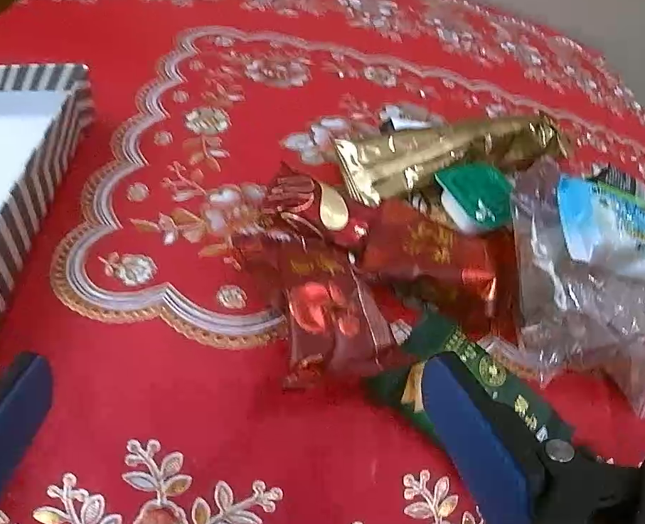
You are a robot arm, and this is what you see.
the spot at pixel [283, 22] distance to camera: 36 cm.
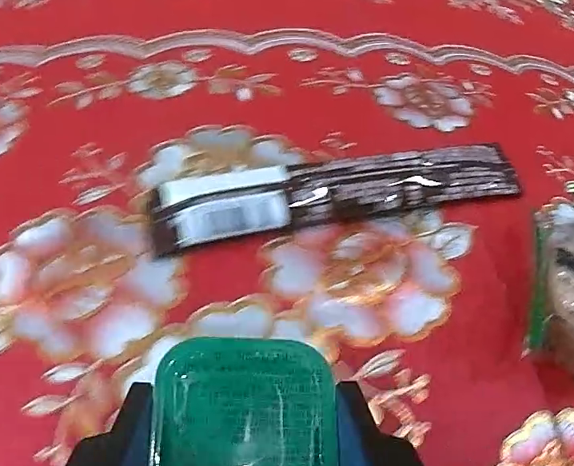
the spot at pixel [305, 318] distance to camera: 14 cm.
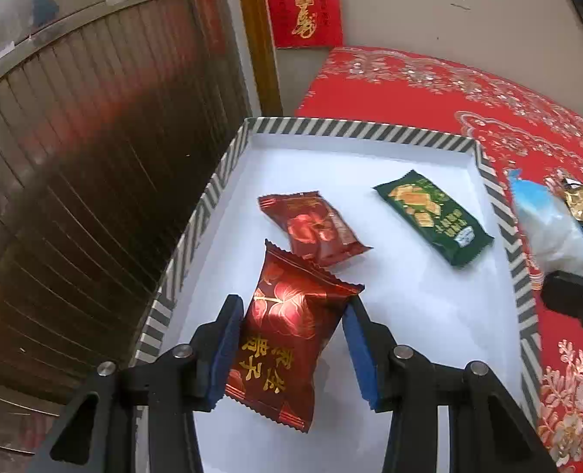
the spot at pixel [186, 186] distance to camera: 45 cm.
